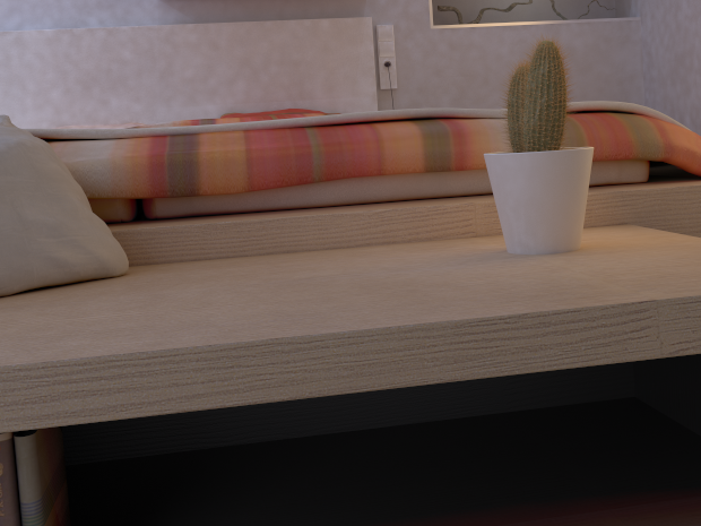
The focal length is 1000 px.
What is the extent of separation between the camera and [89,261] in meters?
1.31

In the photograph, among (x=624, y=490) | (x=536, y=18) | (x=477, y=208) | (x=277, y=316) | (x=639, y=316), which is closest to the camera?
(x=639, y=316)

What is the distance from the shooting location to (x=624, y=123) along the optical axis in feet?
5.47

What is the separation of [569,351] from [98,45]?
370cm

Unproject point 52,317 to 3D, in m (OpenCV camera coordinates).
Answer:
(-0.30, 0.05, 1.05)

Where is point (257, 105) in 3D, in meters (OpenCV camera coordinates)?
(-0.40, -0.68, 4.34)

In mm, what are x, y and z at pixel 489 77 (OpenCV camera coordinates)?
(639, -857, 4564)

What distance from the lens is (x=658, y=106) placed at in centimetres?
453

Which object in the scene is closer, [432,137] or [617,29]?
[432,137]

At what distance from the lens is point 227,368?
0.85 m

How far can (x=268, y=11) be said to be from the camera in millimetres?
4404

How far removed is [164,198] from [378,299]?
0.67 meters

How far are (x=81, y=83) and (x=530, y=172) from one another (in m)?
3.35

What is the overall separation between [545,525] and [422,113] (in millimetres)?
858

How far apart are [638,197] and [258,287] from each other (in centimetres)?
70

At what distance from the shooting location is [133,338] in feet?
2.95

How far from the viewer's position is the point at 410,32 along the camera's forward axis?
14.8ft

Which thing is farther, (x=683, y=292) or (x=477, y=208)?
(x=477, y=208)

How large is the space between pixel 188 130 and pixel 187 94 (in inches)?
107

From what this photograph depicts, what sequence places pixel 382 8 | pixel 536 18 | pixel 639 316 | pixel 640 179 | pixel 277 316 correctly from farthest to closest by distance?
pixel 536 18, pixel 382 8, pixel 640 179, pixel 277 316, pixel 639 316

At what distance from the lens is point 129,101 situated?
427cm

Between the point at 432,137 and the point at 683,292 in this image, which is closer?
the point at 683,292

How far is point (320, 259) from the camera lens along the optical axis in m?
1.38
